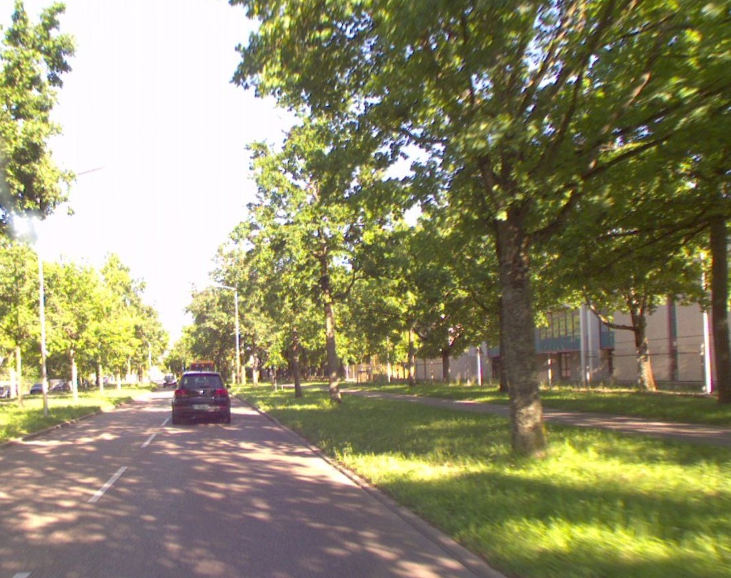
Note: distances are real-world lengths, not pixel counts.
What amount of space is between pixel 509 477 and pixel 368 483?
1.72 metres

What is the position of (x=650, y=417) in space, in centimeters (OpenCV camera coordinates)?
(608, 292, 1631)

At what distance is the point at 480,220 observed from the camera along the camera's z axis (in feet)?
36.2

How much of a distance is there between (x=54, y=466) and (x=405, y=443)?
6407mm

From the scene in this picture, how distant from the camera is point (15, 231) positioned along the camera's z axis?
1686cm

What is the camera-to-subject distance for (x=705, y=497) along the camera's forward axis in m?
7.37

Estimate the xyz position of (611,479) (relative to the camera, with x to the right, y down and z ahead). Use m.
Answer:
(2.72, 2.21, 8.24)

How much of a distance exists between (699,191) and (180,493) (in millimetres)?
15861

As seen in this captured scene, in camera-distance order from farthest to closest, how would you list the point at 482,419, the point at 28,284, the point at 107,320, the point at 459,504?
the point at 107,320
the point at 28,284
the point at 482,419
the point at 459,504

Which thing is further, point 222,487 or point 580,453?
point 580,453

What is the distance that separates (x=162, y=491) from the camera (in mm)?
7868

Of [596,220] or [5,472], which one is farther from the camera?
[596,220]

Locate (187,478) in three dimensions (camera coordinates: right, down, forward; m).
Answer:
(-2.58, 2.68, 8.86)

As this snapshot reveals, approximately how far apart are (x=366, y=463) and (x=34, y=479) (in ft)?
16.7

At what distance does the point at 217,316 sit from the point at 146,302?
11.0 metres

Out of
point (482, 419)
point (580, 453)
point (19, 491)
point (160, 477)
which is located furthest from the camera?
point (482, 419)

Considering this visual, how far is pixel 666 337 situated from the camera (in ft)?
139

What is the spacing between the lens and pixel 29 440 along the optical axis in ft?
49.9

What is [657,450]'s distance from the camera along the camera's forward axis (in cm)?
1039

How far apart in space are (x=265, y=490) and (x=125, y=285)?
44.2m

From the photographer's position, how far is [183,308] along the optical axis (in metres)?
64.4

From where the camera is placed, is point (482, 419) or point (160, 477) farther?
point (482, 419)

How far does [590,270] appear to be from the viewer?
2057 cm
